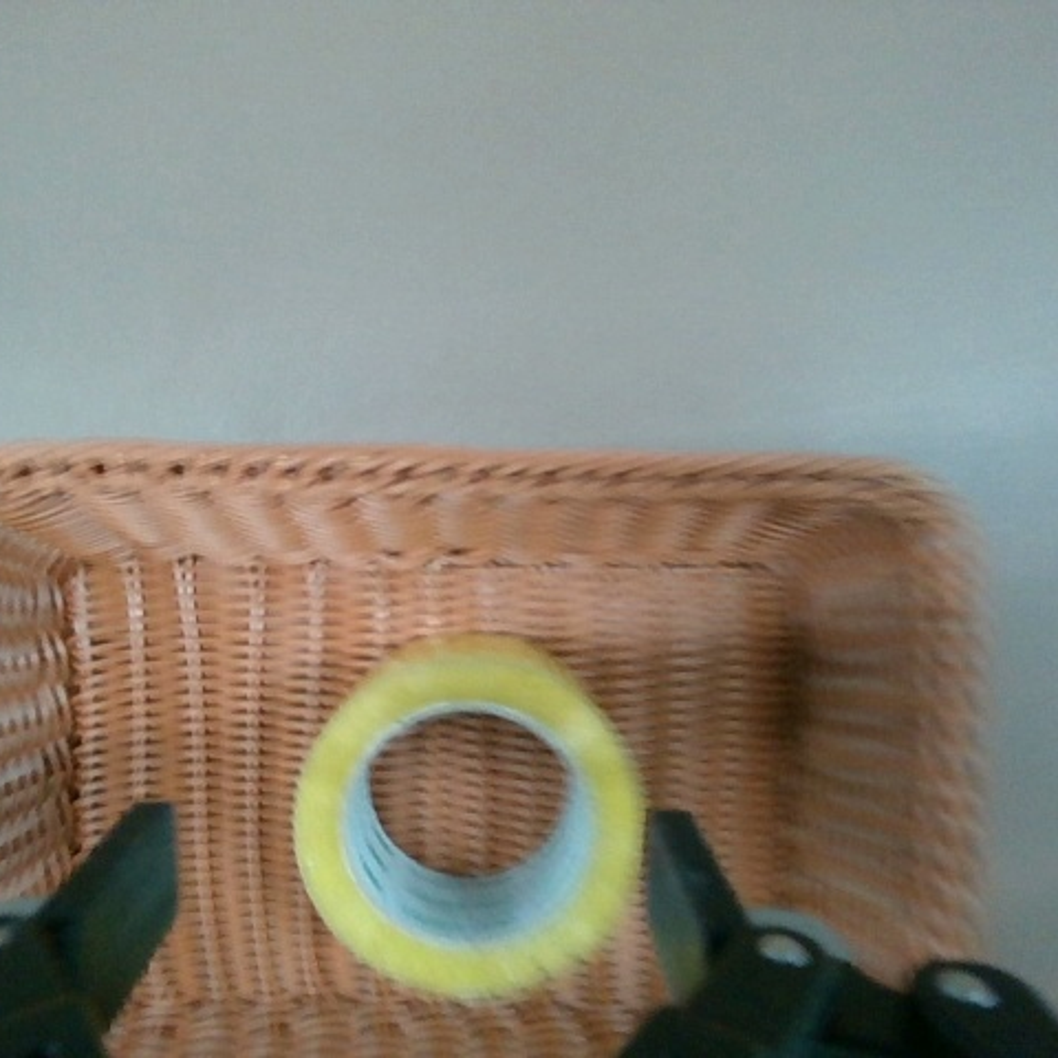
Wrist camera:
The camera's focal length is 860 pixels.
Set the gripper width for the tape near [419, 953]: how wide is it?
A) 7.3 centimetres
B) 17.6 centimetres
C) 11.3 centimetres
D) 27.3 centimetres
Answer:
C
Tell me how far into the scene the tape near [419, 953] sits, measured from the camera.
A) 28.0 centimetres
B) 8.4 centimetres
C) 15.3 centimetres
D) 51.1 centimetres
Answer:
A
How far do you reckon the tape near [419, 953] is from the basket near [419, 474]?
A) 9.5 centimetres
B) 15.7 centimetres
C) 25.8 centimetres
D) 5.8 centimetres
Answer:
B
